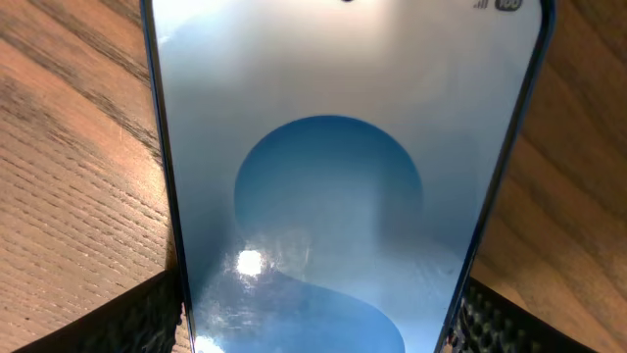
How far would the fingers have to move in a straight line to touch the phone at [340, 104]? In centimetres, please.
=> From the end effector fingertips to the phone at [340, 104] it is 5.7 centimetres.
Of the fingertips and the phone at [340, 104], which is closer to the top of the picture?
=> The phone at [340, 104] is closer to the top edge than the fingertips.
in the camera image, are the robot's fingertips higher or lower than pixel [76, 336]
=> The robot's fingertips are higher in the camera image.
